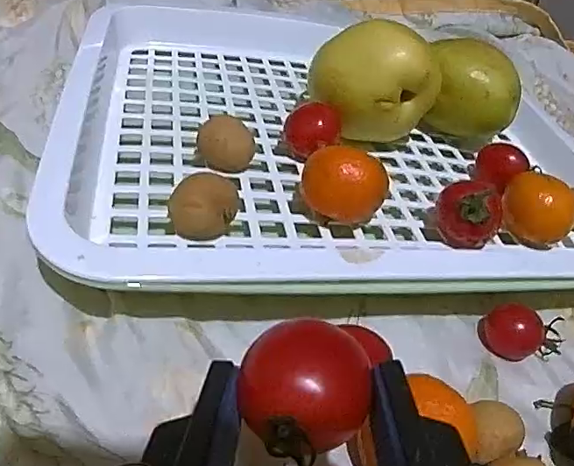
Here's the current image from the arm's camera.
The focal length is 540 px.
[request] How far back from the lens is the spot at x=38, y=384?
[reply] ~16.0 cm
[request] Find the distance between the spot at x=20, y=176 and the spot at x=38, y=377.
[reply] ~10.9 cm
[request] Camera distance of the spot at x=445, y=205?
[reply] ~23.7 cm
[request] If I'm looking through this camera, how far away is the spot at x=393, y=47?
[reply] ~26.1 cm
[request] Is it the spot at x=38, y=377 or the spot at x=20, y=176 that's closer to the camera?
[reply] the spot at x=38, y=377
